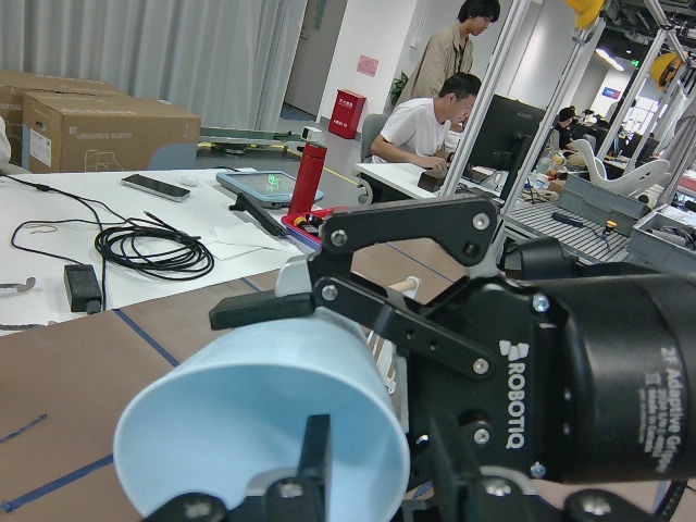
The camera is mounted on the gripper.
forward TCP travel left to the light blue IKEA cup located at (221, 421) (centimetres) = 2
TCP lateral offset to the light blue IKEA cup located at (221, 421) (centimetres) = left: 6
